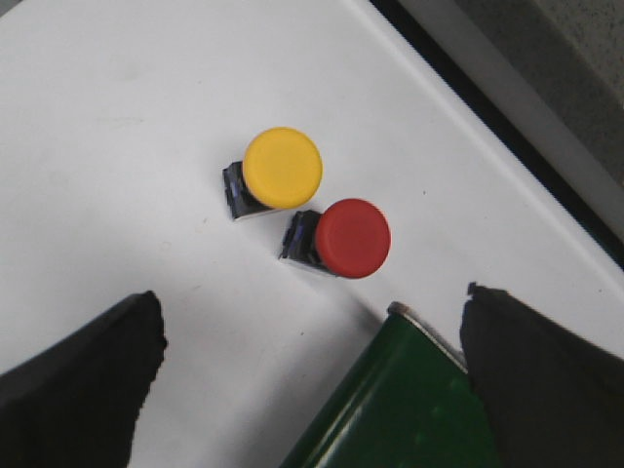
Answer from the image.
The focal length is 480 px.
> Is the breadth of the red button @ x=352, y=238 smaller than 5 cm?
yes
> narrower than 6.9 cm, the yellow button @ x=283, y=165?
yes
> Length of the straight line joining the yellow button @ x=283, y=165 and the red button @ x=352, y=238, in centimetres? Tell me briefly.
Roughly 5 cm.
